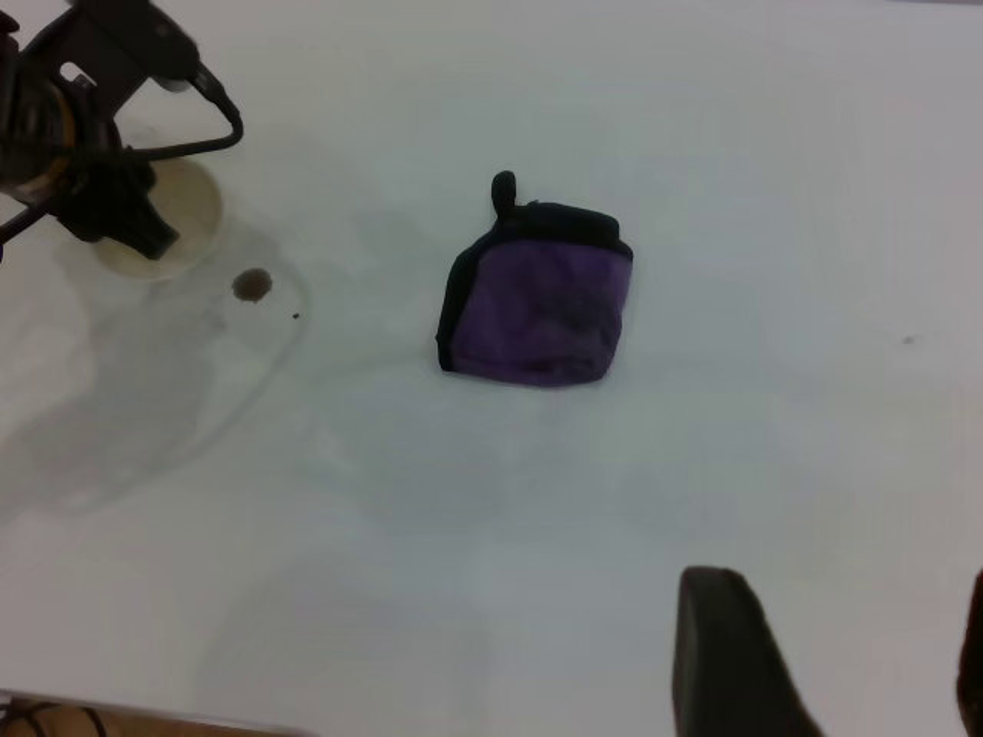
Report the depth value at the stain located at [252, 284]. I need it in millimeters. 593 millimeters.
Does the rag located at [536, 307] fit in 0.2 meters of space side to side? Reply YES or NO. YES.
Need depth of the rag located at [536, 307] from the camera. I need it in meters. 0.550 meters.
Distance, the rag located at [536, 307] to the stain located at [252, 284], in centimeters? 18.3 centimeters.
